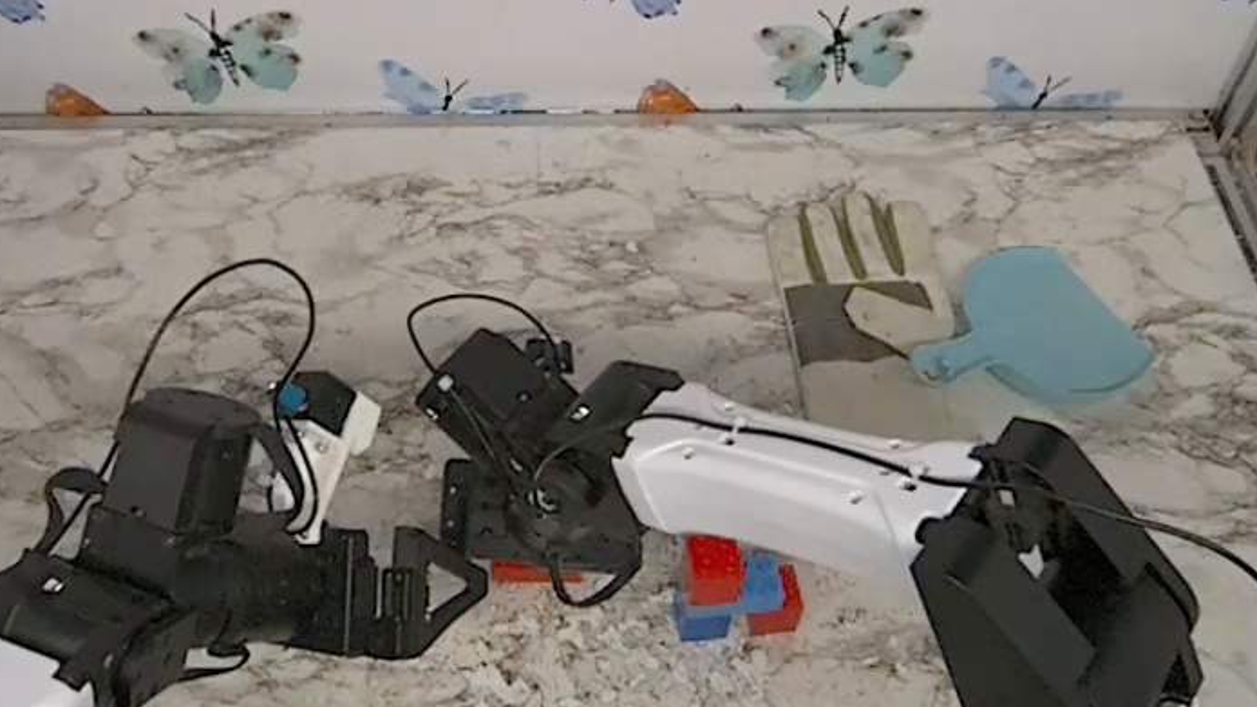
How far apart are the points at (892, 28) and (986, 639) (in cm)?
77.5
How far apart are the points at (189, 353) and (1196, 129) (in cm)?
92.3
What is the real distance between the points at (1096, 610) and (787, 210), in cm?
63.9
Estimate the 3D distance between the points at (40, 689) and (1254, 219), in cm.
110.2
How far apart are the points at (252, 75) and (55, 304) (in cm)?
27.8
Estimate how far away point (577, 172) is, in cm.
119.9
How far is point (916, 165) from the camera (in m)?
1.21
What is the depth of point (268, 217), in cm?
116.3
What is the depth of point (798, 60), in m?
1.23
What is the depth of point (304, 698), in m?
0.90
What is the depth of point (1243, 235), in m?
1.18
